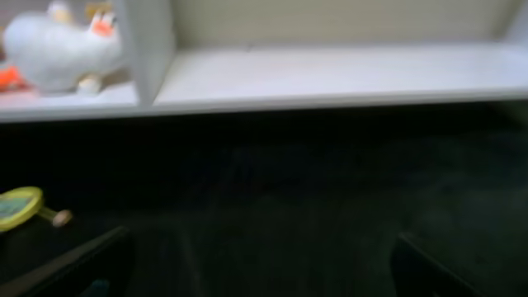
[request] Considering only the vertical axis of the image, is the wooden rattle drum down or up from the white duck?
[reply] Down
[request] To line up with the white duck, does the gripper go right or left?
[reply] Left
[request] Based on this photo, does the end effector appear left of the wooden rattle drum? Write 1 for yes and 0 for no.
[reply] 0
